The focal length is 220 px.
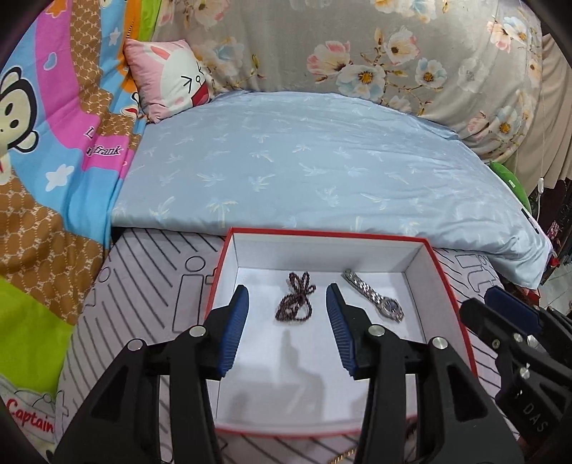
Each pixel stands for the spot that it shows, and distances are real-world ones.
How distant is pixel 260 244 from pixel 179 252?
0.120 m

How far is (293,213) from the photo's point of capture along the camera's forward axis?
284 mm

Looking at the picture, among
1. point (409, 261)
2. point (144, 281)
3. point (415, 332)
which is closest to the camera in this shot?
point (415, 332)

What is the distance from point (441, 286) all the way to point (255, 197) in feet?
0.856

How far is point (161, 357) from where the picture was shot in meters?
0.063

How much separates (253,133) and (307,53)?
565mm

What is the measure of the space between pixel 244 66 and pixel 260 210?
822 mm

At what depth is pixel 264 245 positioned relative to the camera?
0.763 ft

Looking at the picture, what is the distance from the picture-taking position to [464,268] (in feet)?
0.886

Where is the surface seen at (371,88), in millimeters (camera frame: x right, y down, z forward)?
(388, -647, 784)

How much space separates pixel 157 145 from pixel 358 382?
57.1cm

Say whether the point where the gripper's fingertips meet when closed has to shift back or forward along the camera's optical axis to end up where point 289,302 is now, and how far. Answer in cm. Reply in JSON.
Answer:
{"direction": "forward", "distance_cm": 9.1}

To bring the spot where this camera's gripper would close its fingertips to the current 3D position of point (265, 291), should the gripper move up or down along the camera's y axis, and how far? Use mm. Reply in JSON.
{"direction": "down", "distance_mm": 31}

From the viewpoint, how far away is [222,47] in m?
0.647

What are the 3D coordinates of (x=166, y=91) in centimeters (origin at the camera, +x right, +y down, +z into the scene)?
(-39.9, -46.6, 54.1)

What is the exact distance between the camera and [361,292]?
9.50 inches

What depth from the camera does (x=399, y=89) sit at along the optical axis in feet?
2.461

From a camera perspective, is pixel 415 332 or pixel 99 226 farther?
pixel 99 226

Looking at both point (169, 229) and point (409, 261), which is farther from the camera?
point (169, 229)

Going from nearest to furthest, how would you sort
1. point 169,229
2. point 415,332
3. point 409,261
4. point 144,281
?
point 415,332 → point 144,281 → point 409,261 → point 169,229

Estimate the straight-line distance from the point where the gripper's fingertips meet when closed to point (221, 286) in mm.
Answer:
81

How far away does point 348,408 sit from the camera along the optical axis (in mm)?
147

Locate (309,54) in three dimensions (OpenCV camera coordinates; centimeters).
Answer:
(9.4, -73.0, 68.0)

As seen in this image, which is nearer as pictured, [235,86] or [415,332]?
[415,332]

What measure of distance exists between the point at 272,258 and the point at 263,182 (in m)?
0.136

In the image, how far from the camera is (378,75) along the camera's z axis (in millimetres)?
721

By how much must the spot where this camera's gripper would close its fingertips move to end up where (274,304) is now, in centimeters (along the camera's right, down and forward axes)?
(-1.3, 4.4, 9.6)
